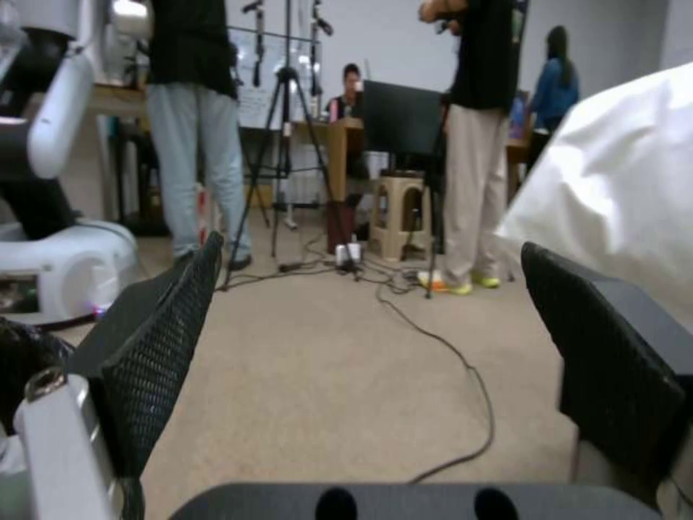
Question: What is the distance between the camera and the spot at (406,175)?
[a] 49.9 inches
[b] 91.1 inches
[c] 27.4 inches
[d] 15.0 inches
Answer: [b]

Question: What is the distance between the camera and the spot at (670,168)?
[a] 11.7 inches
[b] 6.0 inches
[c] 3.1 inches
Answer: [a]

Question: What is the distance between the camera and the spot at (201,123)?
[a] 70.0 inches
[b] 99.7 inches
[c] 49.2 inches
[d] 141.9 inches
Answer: [a]

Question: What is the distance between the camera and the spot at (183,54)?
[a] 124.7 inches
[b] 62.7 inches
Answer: [b]

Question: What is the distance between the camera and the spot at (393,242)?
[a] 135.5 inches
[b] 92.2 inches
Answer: [b]

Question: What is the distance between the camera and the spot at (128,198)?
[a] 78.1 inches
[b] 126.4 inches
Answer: [b]

